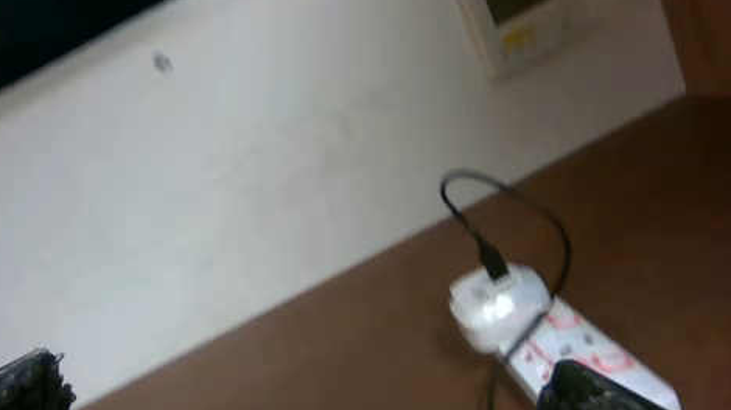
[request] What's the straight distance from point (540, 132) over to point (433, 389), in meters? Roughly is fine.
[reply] 0.40 meters
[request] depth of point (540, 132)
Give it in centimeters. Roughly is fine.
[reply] 68 centimeters
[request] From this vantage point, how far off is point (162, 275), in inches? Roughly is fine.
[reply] 24 inches
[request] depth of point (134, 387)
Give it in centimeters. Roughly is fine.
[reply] 62 centimeters
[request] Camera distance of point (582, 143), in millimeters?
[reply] 699 millimeters
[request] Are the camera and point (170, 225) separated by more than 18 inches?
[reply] yes
